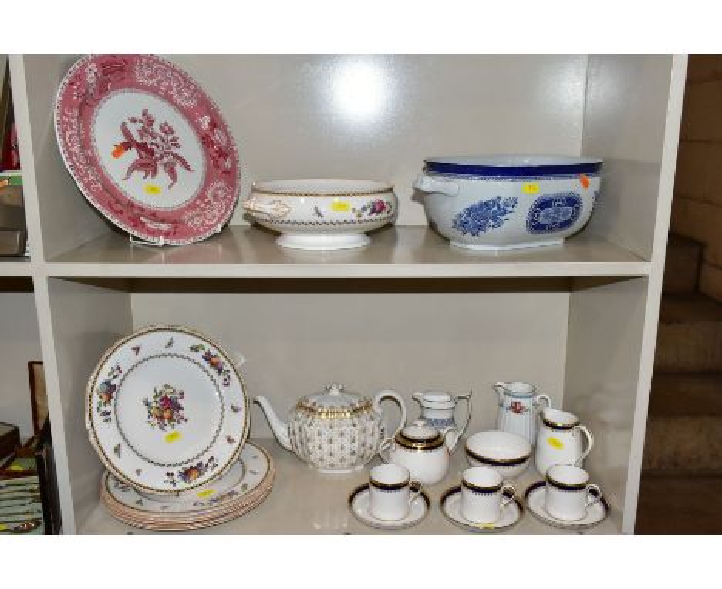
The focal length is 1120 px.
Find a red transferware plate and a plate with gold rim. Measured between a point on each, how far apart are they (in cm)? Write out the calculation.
Red transferware plate: pixel (147, 147), depth ≈ 162.8 cm
Plate with gold rim: pixel (167, 410), depth ≈ 170.9 cm
Difference in the image plane ≈ 39.3 cm
Depth difference = 170.9 - 162.8 = 8.1 cm
Straight-line distance = sqrt(difference in the image plane^2 + depth difference^2) = sqrt(39.3^2 + 8.1^2) = 40.1 cm
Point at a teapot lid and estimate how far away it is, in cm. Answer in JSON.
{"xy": [335, 403], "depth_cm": 173.0}
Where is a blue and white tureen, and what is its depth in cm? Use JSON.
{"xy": [509, 199], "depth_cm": 154.3}
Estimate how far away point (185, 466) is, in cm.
169.2
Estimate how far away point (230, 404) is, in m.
1.73
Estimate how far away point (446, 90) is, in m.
1.73
